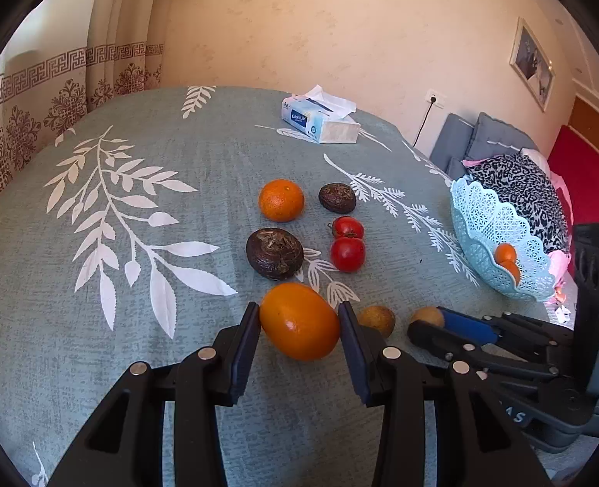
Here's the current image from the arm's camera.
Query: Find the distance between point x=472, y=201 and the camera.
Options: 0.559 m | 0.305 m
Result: 0.305 m
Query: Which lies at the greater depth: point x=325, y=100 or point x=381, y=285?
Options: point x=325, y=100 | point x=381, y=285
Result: point x=325, y=100
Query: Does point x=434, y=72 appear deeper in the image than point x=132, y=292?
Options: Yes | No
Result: Yes
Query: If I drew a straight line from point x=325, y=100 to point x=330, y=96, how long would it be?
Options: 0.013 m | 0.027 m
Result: 0.013 m
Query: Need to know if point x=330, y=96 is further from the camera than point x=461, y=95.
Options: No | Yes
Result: No
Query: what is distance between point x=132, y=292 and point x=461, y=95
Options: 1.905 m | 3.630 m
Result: 1.905 m
